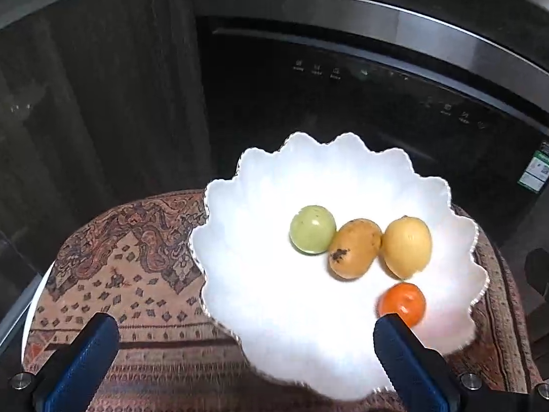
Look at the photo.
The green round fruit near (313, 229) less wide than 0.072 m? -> yep
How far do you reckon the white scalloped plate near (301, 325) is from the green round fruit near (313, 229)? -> approx 0.093 m
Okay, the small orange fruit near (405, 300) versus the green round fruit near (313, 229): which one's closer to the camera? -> Looks like the small orange fruit.
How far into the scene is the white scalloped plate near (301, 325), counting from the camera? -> Depth: 0.278 m.
